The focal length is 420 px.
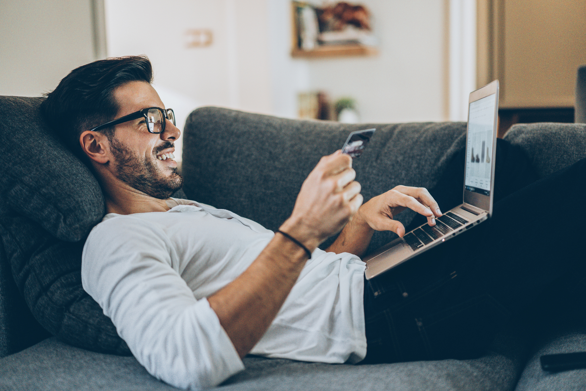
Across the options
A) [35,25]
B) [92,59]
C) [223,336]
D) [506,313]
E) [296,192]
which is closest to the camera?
[223,336]

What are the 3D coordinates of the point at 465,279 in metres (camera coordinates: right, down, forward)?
(0.34, 0.16, 0.82)

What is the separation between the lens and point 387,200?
3.42 feet

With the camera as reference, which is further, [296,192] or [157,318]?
[296,192]

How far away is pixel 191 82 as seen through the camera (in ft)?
11.6

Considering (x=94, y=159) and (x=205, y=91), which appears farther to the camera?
(x=205, y=91)

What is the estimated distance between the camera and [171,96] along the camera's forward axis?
11.4 feet

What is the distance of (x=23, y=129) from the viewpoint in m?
0.94

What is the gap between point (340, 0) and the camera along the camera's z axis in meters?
3.57

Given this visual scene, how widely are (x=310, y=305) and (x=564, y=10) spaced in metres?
2.85

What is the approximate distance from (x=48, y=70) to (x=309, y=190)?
1.89m

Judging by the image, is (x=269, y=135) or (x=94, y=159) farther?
(x=269, y=135)

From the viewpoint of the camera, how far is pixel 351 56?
3.68 m

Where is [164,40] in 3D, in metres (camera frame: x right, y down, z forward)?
(-1.05, -1.26, 3.42)

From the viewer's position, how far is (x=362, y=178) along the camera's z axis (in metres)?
1.33

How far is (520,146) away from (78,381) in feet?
4.15

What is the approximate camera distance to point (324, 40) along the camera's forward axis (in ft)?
11.8

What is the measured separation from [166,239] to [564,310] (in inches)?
34.9

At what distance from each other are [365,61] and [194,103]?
152 centimetres

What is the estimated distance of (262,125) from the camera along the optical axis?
146cm

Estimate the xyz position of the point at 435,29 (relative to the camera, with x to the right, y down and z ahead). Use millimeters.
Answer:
(1166, -1354, 3426)

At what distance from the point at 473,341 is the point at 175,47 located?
3.32 metres

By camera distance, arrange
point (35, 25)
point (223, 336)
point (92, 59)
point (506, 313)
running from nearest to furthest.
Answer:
point (223, 336)
point (506, 313)
point (35, 25)
point (92, 59)
